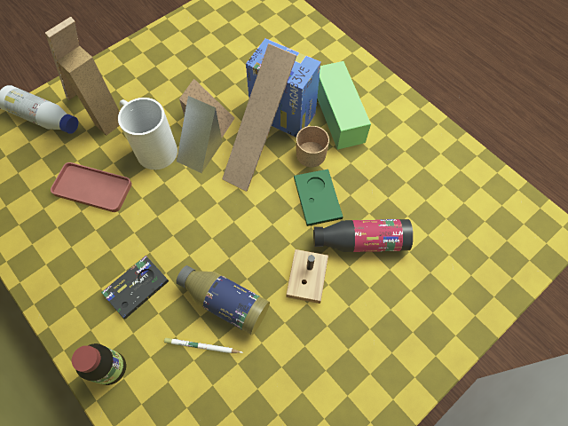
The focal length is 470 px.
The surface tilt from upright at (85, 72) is 0 degrees.
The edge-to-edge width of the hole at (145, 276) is 1.0 in.
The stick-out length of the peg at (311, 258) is 1.6 in.
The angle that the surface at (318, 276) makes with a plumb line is 90 degrees.
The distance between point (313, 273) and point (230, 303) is 5.3 in.
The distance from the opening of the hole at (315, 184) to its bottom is 0.2 in.
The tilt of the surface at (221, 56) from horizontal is 0 degrees.
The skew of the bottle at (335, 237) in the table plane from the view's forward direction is 88 degrees.
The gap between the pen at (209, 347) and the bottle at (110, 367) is 2.3 in.
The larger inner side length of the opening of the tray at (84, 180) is 4.5 in.
